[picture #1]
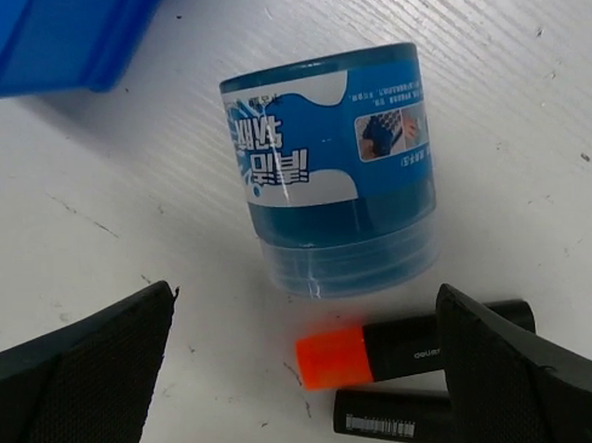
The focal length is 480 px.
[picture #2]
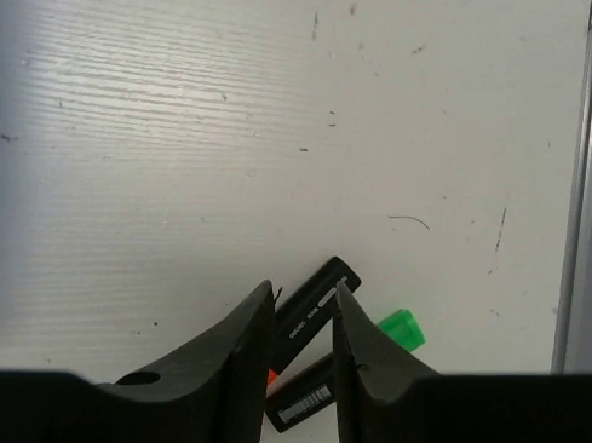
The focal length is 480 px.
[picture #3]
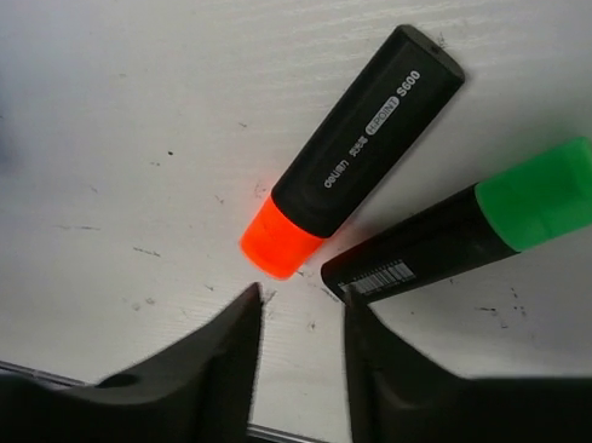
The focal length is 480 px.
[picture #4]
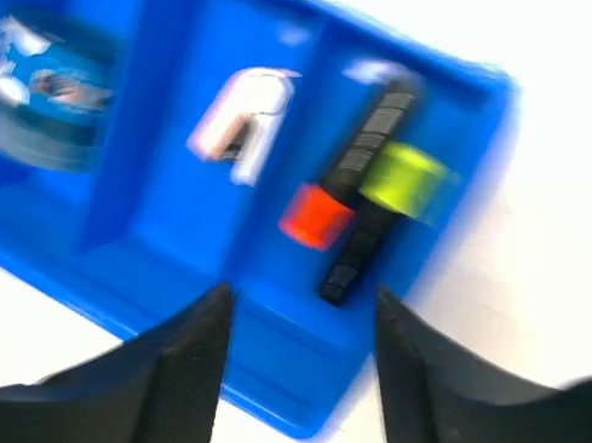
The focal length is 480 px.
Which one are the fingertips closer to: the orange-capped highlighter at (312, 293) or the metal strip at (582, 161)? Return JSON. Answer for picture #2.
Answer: {"answer": "orange-capped highlighter"}
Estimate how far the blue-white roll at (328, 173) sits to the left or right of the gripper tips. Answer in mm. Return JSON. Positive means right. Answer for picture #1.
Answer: {"right_mm": 8}
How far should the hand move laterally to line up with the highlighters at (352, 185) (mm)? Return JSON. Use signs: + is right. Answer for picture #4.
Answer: {"right_mm": 22}
